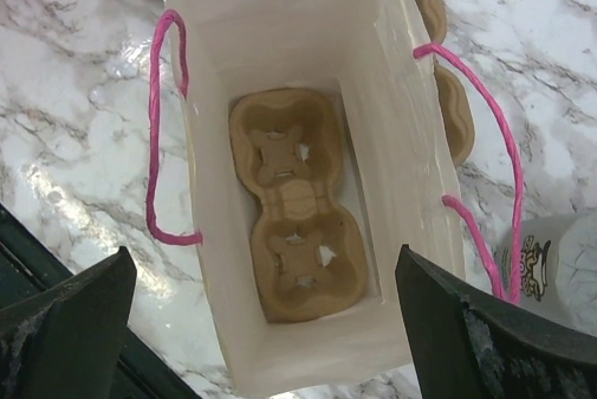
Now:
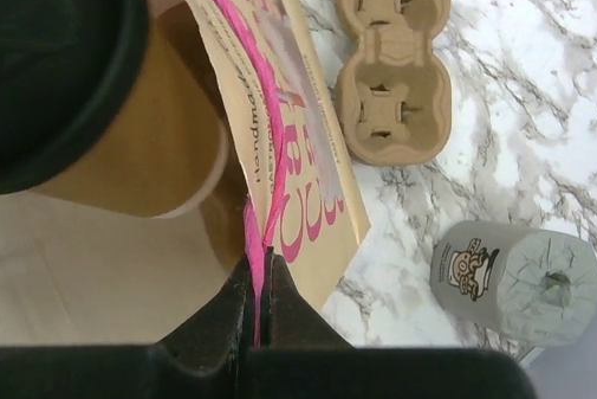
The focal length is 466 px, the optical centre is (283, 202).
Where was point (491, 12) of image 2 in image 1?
[500, 11]
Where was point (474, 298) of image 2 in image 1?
[538, 298]
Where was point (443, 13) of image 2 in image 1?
[441, 25]
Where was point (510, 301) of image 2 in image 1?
[573, 293]
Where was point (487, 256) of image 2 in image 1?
[540, 250]
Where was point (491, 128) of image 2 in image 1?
[528, 122]
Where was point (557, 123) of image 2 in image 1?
out of view
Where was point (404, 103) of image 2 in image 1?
hidden
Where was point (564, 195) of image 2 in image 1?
out of view
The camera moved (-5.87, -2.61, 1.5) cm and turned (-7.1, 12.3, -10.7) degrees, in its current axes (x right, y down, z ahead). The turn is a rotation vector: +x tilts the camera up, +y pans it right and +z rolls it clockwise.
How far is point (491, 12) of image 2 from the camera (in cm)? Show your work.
Match in image 1: (500, 11)
Lens distortion: small
Without the rotation = (500, 11) rotated by (7.1, -12.3, 10.7) degrees = (431, -7)
Shift in x = 431 - 491 = -60 px
Pixels from centre = 431 - 283 = 148 px
Depth = (focal length * move right - pixels from centre * move ahead) / shift = (466 * (-5.87) - 148 * 1.5) / (-60) = (-2735.42 - 222) / (-60) = -2957.42 / (-60) = 49.3 cm
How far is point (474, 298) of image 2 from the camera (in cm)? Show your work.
Match in image 1: (538, 298)
Lens distortion: small
Without the rotation = (538, 298) rotated by (7.1, -12.3, 10.7) degrees = (402, 266)
Shift in x = 402 - 474 = -72 px
Pixels from centre = 402 - 283 = 119 px
Depth = (focal length * move right - pixels from centre * move ahead) / shift = (466 * (-5.87) - 119 * 1.5) / (-72) = (-2735.42 - 178.5) / (-72) = -2913.92 / (-72) = 40.5 cm
